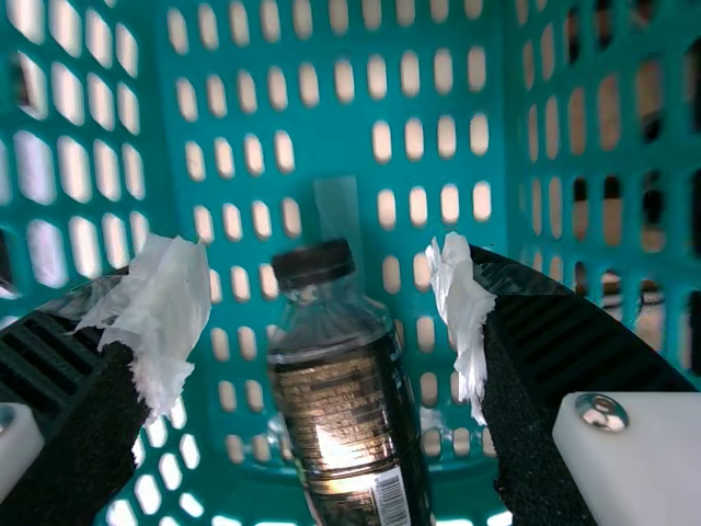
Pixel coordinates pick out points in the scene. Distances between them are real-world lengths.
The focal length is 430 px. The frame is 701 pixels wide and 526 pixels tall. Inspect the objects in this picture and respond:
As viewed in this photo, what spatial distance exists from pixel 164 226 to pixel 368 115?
0.429 feet

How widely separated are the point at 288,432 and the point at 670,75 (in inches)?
7.86

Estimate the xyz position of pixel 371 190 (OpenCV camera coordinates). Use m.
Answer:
(0.012, -0.038, 0.245)

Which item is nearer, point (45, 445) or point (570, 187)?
point (45, 445)

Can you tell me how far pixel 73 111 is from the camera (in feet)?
0.61

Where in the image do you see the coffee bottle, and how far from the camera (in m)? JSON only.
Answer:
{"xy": [351, 427], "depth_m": 0.191}

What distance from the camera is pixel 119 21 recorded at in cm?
21.8

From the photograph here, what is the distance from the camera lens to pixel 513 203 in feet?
0.76

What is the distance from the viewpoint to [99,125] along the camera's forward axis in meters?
0.20

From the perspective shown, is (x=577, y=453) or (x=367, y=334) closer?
(x=577, y=453)

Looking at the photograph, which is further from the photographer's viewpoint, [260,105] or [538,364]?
[260,105]

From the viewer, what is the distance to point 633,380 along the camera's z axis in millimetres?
75

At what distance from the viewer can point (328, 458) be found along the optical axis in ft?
0.64

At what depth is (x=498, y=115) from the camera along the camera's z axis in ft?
0.76

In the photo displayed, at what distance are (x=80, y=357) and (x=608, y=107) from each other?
0.570ft

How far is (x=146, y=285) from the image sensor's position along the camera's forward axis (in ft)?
0.34

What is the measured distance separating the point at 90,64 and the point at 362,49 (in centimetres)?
13.5

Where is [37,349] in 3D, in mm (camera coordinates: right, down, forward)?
(-62, 18, 84)
